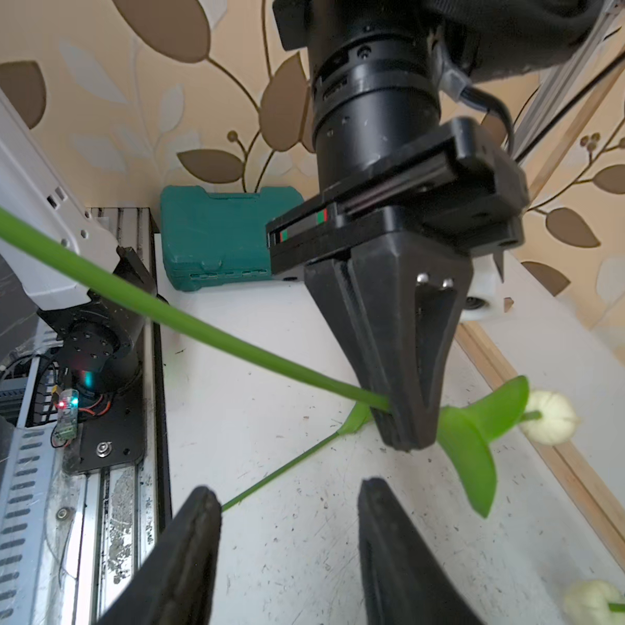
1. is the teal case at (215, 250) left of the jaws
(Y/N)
Y
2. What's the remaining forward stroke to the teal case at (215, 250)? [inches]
It's 16.5 inches.
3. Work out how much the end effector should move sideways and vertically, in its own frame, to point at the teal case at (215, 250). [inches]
Shift 4.0 inches left and 2.8 inches down.
